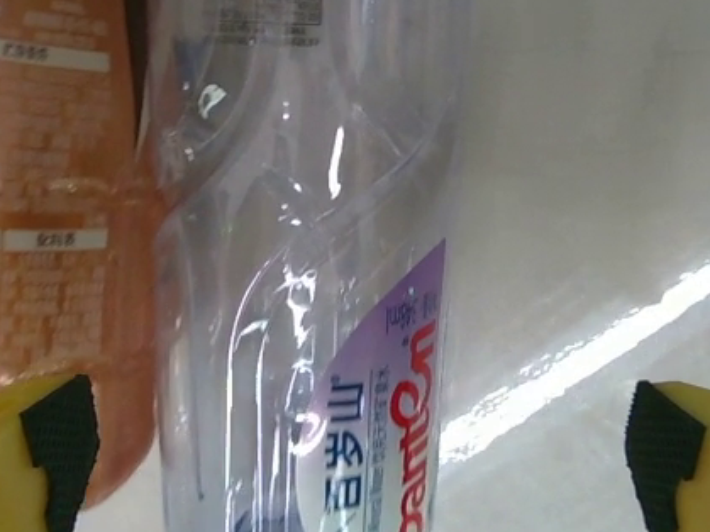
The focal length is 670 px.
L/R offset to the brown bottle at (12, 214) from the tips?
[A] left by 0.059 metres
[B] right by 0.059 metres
[A] left by 0.059 metres

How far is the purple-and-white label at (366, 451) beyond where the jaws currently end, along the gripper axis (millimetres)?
9 millimetres

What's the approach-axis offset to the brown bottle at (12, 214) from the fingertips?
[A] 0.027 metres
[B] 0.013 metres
[A] 0.027 metres

